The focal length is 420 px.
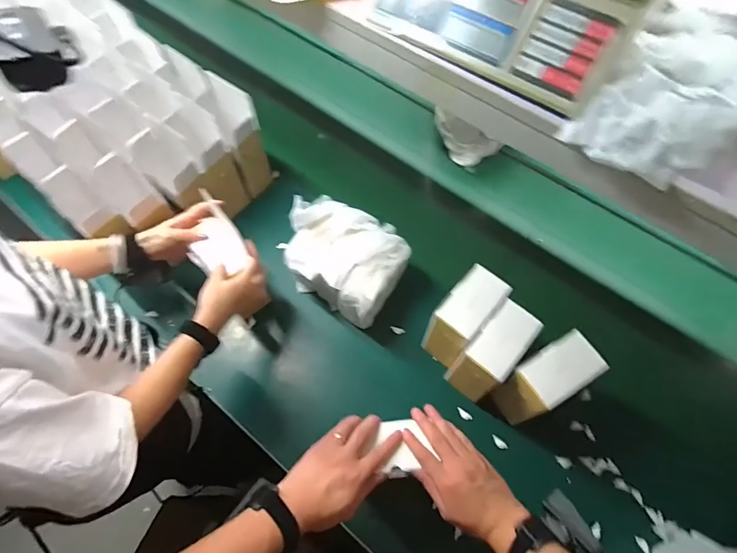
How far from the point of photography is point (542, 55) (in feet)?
1.380

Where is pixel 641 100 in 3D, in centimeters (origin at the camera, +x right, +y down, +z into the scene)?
(26.0, -16.7, 39.8)

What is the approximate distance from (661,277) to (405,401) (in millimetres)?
664

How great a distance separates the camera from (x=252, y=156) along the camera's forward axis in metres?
0.851

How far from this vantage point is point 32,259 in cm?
53.7

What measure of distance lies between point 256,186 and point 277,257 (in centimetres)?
17.2

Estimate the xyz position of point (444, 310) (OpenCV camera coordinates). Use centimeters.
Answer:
(11.7, 5.2, 64.5)

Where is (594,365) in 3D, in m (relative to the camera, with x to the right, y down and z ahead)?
(0.331, 0.130, 0.613)

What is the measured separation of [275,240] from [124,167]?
1.003ft

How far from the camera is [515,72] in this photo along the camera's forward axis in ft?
1.435

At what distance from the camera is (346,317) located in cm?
80.5

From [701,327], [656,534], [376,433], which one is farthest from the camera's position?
[701,327]

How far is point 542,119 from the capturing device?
436 mm

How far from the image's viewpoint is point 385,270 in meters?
0.732

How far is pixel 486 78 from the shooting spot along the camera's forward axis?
1.500 ft

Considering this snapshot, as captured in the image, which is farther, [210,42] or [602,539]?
[210,42]

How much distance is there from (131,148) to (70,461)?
0.560 meters

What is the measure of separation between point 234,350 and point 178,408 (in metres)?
0.139

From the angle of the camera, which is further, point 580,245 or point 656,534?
point 580,245

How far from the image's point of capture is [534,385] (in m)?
0.605

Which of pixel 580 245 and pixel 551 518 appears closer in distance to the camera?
pixel 551 518

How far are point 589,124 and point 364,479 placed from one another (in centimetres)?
46.5

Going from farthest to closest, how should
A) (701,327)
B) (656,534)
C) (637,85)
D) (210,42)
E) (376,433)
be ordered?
(210,42), (701,327), (656,534), (376,433), (637,85)
